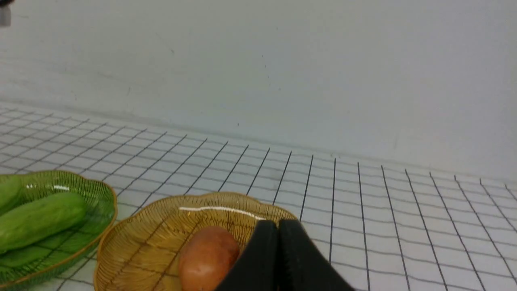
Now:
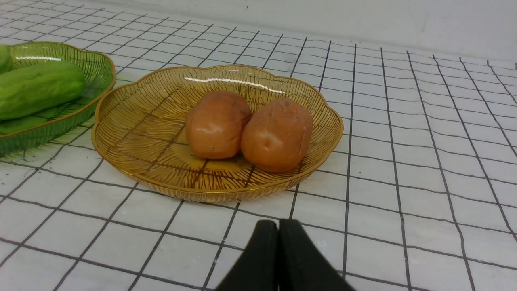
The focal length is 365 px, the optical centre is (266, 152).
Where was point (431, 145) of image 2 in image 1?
[403, 272]
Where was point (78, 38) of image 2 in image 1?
[82, 156]
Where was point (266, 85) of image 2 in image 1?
[253, 211]
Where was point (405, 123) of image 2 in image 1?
[379, 248]
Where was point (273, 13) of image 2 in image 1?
[261, 130]
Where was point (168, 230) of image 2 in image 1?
out of view
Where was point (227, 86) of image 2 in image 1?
[217, 213]
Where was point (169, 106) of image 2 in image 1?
[162, 232]
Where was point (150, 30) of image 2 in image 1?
[149, 146]
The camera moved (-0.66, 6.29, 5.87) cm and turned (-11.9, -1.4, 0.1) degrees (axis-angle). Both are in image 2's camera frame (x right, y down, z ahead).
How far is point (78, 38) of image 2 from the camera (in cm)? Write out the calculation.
In image 1: (82, 156)
Lens distortion: small
Without the rotation = (82, 156) rotated by (11.9, 1.4, -0.1) degrees = (90, 80)
Shift in y = 80 - 38 = 42 px
Pixels from centre = 80 - 152 = -72 px
Depth = (focal length * move down - pixels from centre * move ahead) / shift = (365 * 6.29 - (-72) * 5.87) / 42 = (2295.85 - (-422.64)) / 42 = 2718.49 / 42 = 64.7 cm
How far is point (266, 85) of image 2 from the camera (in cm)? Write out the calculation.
In image 1: (253, 211)
Lens distortion: small
Without the rotation = (253, 211) rotated by (11.9, 1.4, -0.1) degrees = (262, 135)
Shift in y = 135 - 85 = 50 px
Pixels from centre = 135 - 152 = -17 px
Depth = (focal length * move down - pixels from centre * move ahead) / shift = (365 * 6.29 - (-17) * 5.87) / 50 = (2295.85 - (-99.79)) / 50 = 2395.64 / 50 = 47.9 cm
